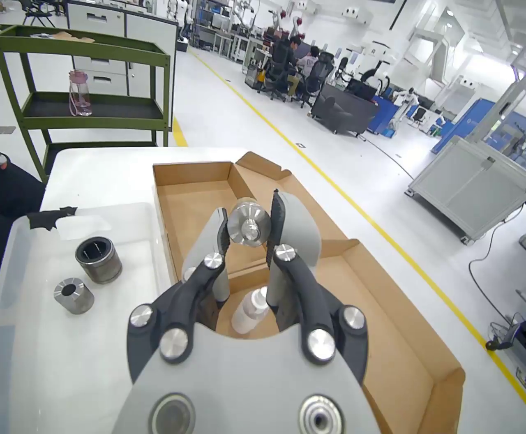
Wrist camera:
Question: Which way would a fan aimed from the small white bottle at 252,309 at the small silver cylinder at 103,262 push the air, left or right as seen by the camera?
Answer: Left

Question: On a centred gripper, which side is a bumper pad against the green shelf cart least needed, right or left?
Answer: Right

Question: With image rows numbered from the top starting at zero, is the row number of the small white bottle at 252,309 smaller than that of the green shelf cart?
Answer: No

Question: If the picture were gradually cropped from its left side, which of the small white bottle at 252,309 or the green shelf cart would survive longer?
Answer: The small white bottle

Question: Picture a shutter sliding down over the image from the top. Which gets covered first: the small silver cylinder at 103,262 or the green shelf cart?
Answer: The green shelf cart

Question: If someone denied that the small silver cylinder at 103,262 is nearer the camera than the green shelf cart, would they be right or wrong?
Answer: Wrong

